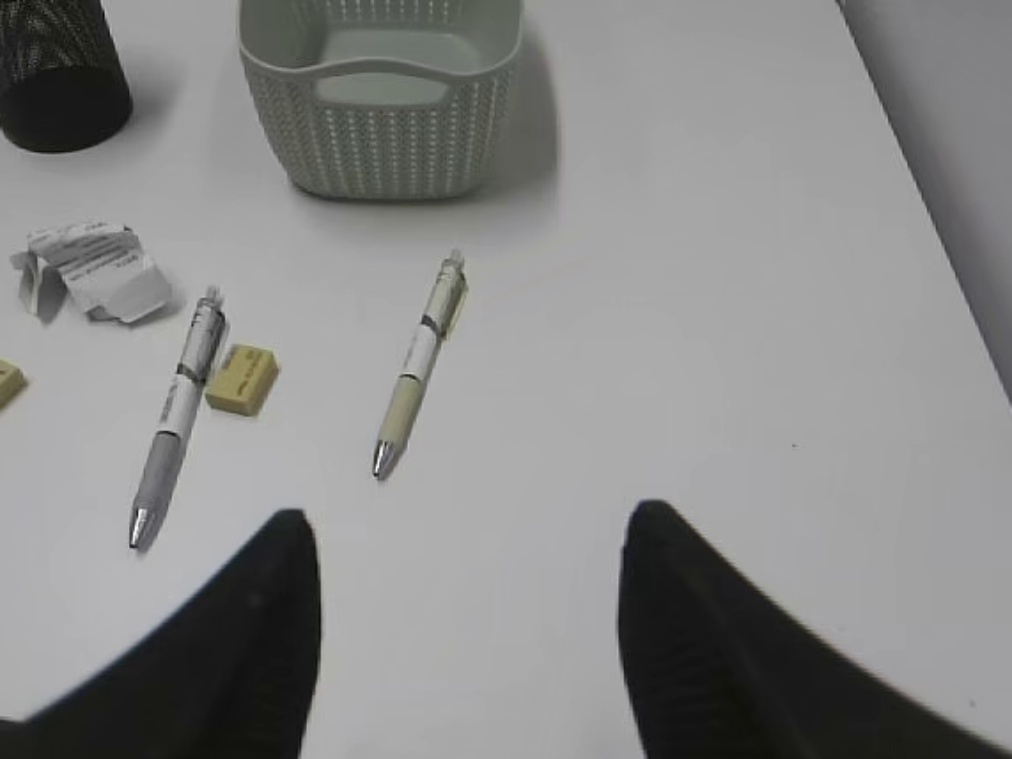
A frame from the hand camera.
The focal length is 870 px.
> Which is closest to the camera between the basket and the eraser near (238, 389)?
The eraser
